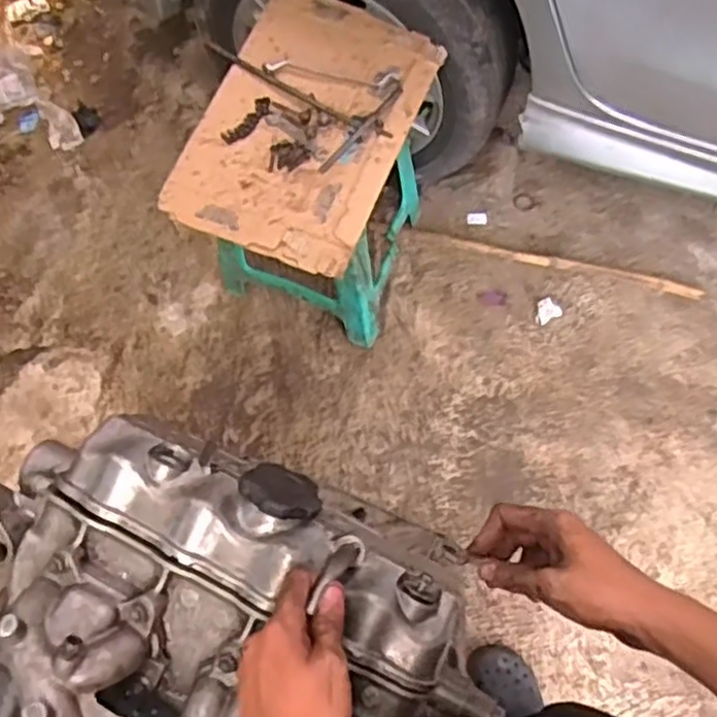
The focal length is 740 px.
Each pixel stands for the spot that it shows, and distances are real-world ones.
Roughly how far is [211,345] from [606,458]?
78.0 cm

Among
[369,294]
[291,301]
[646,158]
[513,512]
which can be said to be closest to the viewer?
[513,512]

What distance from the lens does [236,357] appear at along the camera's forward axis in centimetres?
145.3

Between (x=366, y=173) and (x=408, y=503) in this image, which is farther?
(x=408, y=503)

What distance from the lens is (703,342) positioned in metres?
1.399

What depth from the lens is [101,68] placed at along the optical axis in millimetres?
1591

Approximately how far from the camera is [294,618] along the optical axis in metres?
0.465

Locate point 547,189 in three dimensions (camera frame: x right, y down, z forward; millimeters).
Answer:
(392, -351, 1536)

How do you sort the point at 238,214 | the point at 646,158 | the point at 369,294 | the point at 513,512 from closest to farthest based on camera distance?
the point at 513,512
the point at 238,214
the point at 646,158
the point at 369,294

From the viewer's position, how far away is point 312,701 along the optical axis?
0.430 metres

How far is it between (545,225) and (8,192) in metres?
1.097

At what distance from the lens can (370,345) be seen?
144.5cm

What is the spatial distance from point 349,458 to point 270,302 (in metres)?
0.353

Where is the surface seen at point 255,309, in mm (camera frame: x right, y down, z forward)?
(-204, -97, 1474)

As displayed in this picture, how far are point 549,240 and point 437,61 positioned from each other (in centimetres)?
52.9

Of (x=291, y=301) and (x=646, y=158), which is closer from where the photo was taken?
(x=646, y=158)

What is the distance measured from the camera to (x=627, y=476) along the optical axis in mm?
1341

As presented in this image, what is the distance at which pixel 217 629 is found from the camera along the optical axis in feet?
1.761

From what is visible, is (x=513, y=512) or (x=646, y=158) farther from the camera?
(x=646, y=158)

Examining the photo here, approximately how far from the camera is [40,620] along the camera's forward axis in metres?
0.514

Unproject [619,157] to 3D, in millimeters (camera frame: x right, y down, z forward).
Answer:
(417, -321, 1182)

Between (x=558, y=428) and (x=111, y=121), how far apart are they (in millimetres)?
1108

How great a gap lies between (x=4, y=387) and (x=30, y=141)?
1.719 ft
